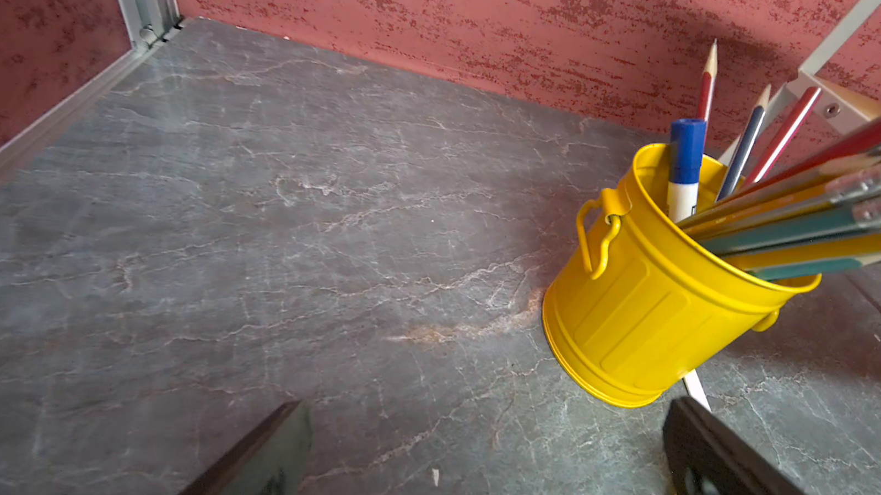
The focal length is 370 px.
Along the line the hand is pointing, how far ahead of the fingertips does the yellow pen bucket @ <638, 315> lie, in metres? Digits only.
0.076

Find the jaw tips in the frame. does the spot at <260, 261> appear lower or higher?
higher

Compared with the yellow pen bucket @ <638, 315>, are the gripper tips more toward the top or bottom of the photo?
bottom

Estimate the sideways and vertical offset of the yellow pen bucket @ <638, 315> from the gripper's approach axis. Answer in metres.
0.073 to the right and 0.037 down

